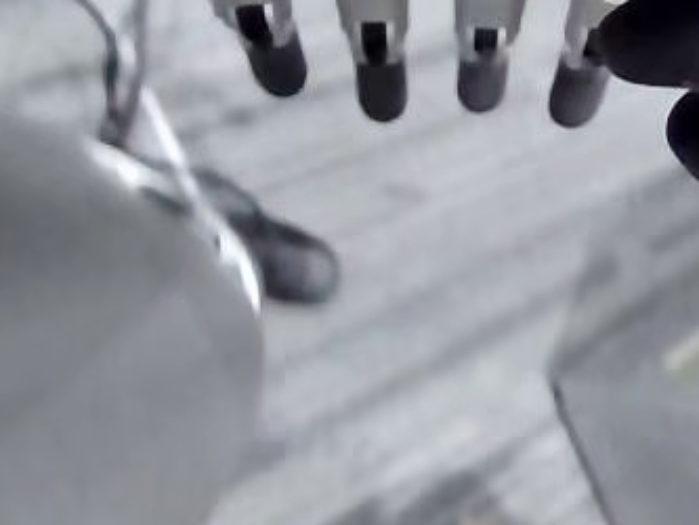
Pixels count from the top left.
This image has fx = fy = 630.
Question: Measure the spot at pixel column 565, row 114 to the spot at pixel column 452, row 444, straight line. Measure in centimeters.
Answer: It's about 55.1 centimeters.

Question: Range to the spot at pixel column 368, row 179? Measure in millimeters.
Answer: Estimated at 646 millimeters.

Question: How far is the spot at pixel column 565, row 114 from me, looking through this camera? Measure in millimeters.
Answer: Depth: 156 millimeters.

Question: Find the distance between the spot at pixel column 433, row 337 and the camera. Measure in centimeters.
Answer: Close to 65.6 centimeters.

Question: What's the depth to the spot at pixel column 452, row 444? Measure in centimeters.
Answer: It's roughly 65.6 centimeters from the lens.

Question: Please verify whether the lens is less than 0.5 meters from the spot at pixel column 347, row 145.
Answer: nope

